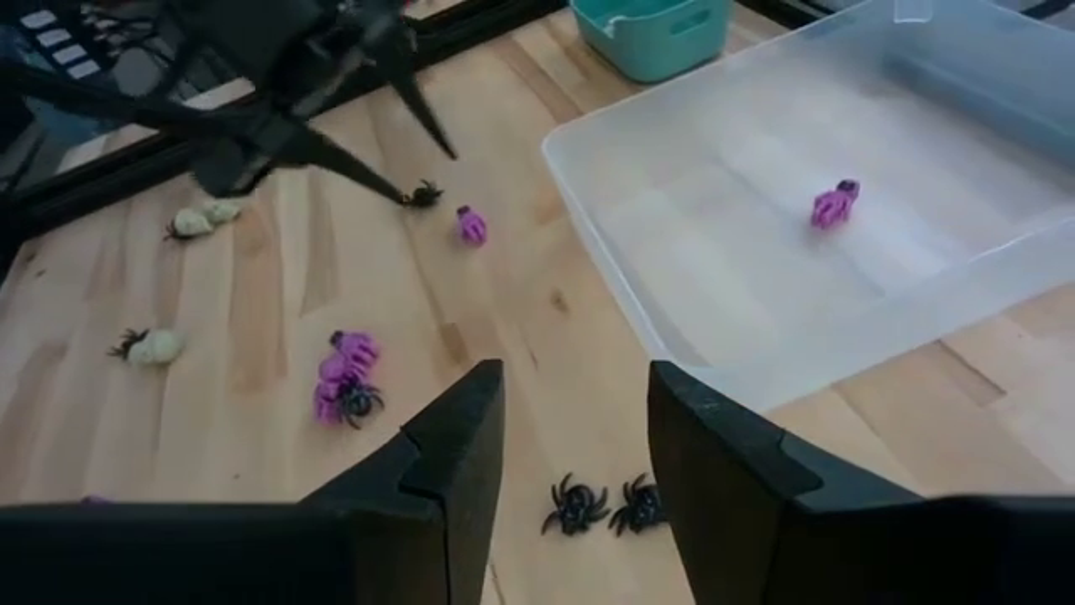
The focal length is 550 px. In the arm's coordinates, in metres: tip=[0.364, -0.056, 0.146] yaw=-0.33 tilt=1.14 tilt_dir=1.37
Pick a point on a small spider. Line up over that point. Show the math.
Small spider: pixel (427, 194)
Spot straight below the gripper: (659, 601)
Offset right in the picture: about -0.126 m
Offset up in the picture: about 0.282 m
Picture right, in the arm's axes = (cos(yaw), sin(yaw)) = (cos(-0.33), sin(-0.33)) = (0.946, -0.324)
Picture up, in the arm's axes = (-sin(yaw), cos(yaw)) = (0.324, 0.946)
Move = offset right * picture right + offset up * picture up = -0.126 * (0.946, -0.324) + 0.282 * (0.324, 0.946) = (-0.028, 0.308) m
Goal = tip + move = (0.364, -0.056) + (-0.028, 0.308) = (0.336, 0.252) m
Length of the move = sqrt((-0.028)^2 + 0.308^2) = 0.309 m
Lined up already (within 0.02 m)? 0.309 >= 0.02, so no
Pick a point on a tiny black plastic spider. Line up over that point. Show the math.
Tiny black plastic spider: pixel (360, 394)
Spot straight below the gripper: (659, 601)
Offset right in the picture: about -0.144 m
Offset up in the picture: about 0.109 m
Picture right, in the arm's axes = (cos(yaw), sin(yaw)) = (cos(-0.33), sin(-0.33)) = (0.946, -0.324)
Picture up, in the arm's axes = (-sin(yaw), cos(yaw)) = (0.324, 0.946)
Move = offset right * picture right + offset up * picture up = -0.144 * (0.946, -0.324) + 0.109 * (0.324, 0.946) = (-0.101, 0.150) m
Goal = tip + move = (0.364, -0.056) + (-0.101, 0.150) = (0.263, 0.094) m
Length of the move = sqrt((-0.101)^2 + 0.150^2) = 0.181 m
Lined up already (within 0.02 m)? 0.181 >= 0.02, so no
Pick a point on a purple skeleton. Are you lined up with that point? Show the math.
Purple skeleton: pixel (833, 202)
Spot straight below the gripper: (659, 601)
Offset right in the picture: about 0.127 m
Offset up in the picture: about 0.185 m
Picture right, in the arm's axes = (cos(yaw), sin(yaw)) = (cos(-0.33), sin(-0.33)) = (0.946, -0.324)
Picture up, in the arm's axes = (-sin(yaw), cos(yaw)) = (0.324, 0.946)
Move = offset right * picture right + offset up * picture up = 0.127 * (0.946, -0.324) + 0.185 * (0.324, 0.946) = (0.180, 0.134) m
Goal = tip + move = (0.364, -0.056) + (0.180, 0.134) = (0.544, 0.078) m
Length of the move = sqrt(0.180^2 + 0.134^2) = 0.224 m
Lined up (within 0.02 m)? 0.224 >= 0.02, so no
